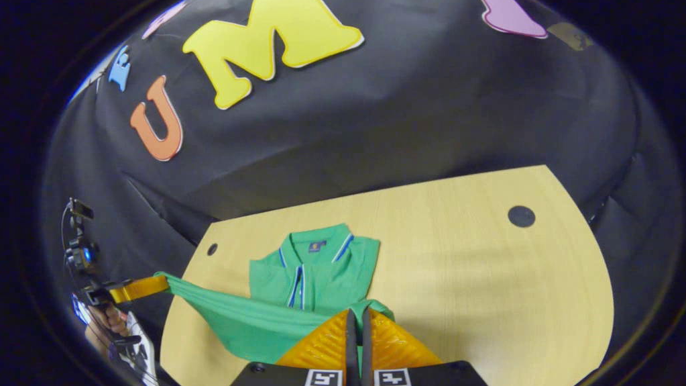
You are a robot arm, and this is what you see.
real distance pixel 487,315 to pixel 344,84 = 464 millimeters
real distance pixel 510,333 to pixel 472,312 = 72 millimeters
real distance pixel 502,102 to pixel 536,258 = 315 millimeters
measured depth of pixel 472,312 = 211 millimeters
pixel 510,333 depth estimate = 156 millimeters
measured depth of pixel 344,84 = 337 millimeters
